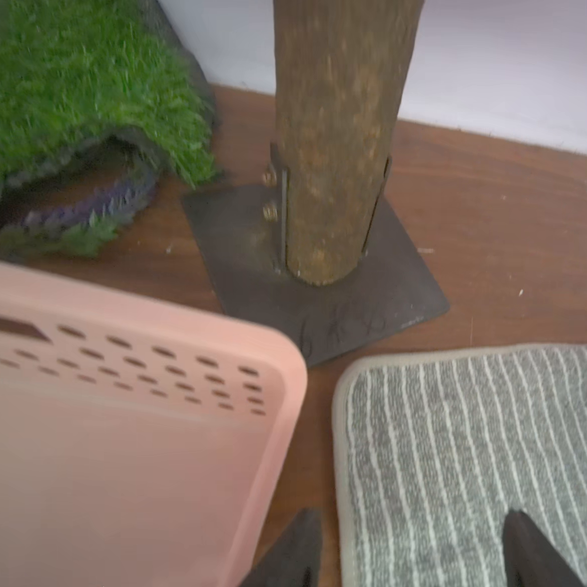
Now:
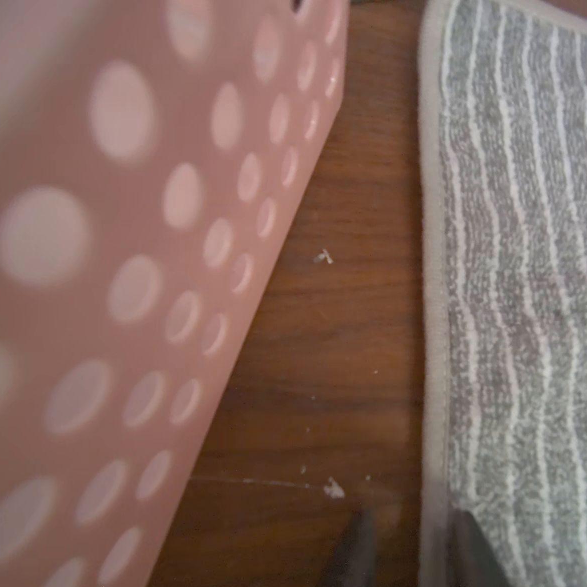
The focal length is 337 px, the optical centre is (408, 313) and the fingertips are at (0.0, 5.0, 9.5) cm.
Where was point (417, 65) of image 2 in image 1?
[331, 426]
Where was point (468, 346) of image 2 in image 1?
out of view
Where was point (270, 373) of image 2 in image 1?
out of view
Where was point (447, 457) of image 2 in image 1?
out of view
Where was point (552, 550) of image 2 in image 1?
out of view
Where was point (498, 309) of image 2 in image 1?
out of view
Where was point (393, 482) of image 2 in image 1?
out of view
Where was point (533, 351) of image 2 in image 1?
out of view
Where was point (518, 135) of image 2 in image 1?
[402, 450]
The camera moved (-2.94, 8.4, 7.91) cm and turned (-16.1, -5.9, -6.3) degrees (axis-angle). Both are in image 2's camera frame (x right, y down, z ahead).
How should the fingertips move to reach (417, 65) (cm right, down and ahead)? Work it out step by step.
Same point in image 1: (331, 426)
Lens distortion: small, but non-square pixels can throw off triangulation
Depth by eye ≈ 13.4 cm
Right of the camera ≈ 0.4 cm
Down from the camera ≈ -9.2 cm
Offset = (right, down, depth) - fingertips = (0.4, -9.2, 13.4) - (0.0, 5.0, 9.5) = (0.4, -14.2, 3.9) cm
If I closed now, would that point be between the fingertips? no
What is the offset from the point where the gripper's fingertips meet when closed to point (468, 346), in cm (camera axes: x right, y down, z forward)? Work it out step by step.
Same point in image 1: out of view, so can't triangulate
Depth by eye ≈ 11.2 cm
Right of the camera = (x - centre x) × depth / focal length = (468 - 408) × 11.2 / 337 = 2.0 cm
Down from the camera = (y - centre y) × depth / focal length = (346 - 313) × 11.2 / 337 = 1.1 cm
Offset = (right, down, depth) - fingertips = (2.0, 1.1, 11.2) - (0.0, 5.0, 9.5) = (2.0, -3.9, 1.7) cm
If I closed now, would that point be between the fingertips? no
